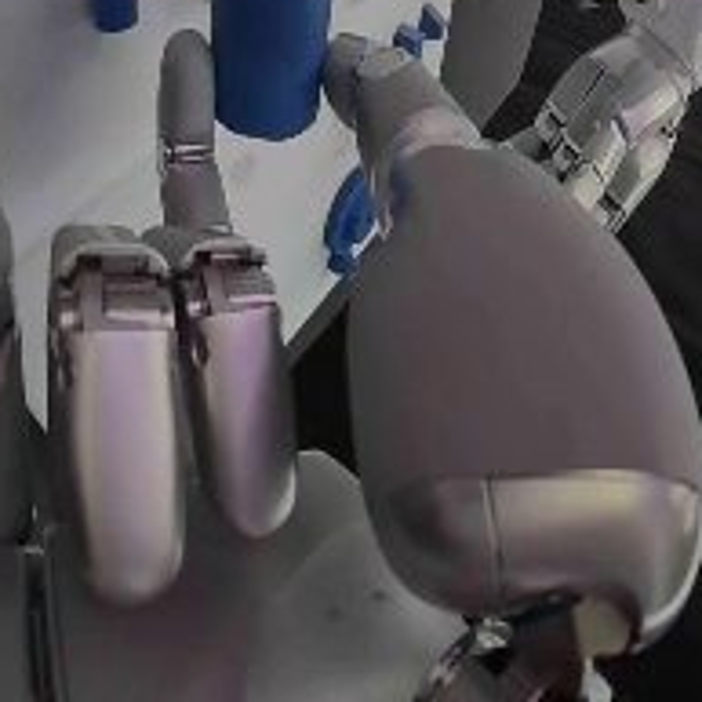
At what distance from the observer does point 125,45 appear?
136 millimetres

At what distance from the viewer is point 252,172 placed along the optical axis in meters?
0.234

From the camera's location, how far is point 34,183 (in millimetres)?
133

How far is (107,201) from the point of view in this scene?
0.164 metres

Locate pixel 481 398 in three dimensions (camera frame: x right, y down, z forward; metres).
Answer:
(0.016, 0.005, 0.059)

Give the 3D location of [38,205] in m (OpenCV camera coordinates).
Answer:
(-0.104, -0.034, 0.139)

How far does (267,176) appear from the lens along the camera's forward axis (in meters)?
0.247

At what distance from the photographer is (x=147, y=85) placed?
0.152 m

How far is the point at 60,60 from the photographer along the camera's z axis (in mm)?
119

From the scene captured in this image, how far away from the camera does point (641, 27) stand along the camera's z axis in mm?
270

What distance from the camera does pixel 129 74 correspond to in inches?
5.66
